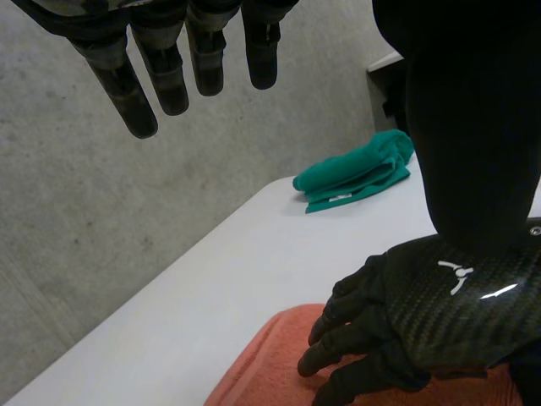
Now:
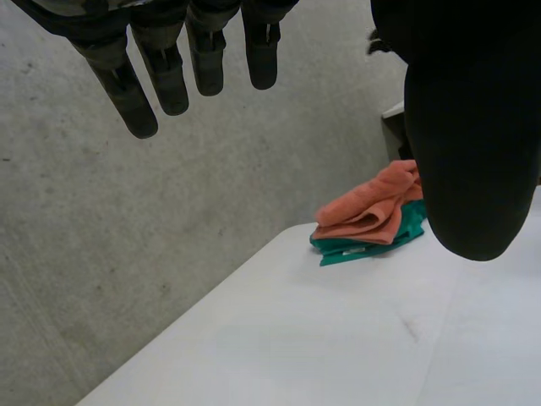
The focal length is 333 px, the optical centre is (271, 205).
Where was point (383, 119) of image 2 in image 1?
[368, 73]
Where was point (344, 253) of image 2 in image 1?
[330, 199]
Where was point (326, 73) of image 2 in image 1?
[310, 21]
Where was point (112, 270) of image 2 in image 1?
[89, 223]
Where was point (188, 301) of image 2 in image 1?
[172, 255]
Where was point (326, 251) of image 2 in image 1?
[313, 198]
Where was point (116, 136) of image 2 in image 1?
[84, 80]
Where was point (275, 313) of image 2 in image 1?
[260, 259]
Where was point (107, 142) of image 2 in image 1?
[74, 87]
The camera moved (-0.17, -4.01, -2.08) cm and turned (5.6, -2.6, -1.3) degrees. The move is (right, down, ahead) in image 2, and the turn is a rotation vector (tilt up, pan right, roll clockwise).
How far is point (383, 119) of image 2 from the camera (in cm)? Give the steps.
In image 1: (368, 73)
Lens distortion: small
Corrected for the turn = (368, 73) rotated by (-5.6, 2.6, 1.3) degrees = (384, 110)
Parallax in y = 110 - 119 = -9 px, too small to triangulate
Depth ≈ 173.9 cm
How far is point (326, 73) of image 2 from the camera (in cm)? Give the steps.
In image 1: (310, 21)
Lens distortion: small
Corrected for the turn = (310, 21) rotated by (-5.6, 2.6, 1.3) degrees = (327, 61)
Parallax in y = 61 - 73 = -12 px
Pixels from centre = 61 - 205 = -144 px
Depth = (focal length × move down - pixels from centre × move ahead) / parallax = (333 × (-4.01) - (-144) × (-2.08)) / (-12) = (-1335.33 - 299.52) / (-12) = -1634.85 / (-12) = 136.2 cm
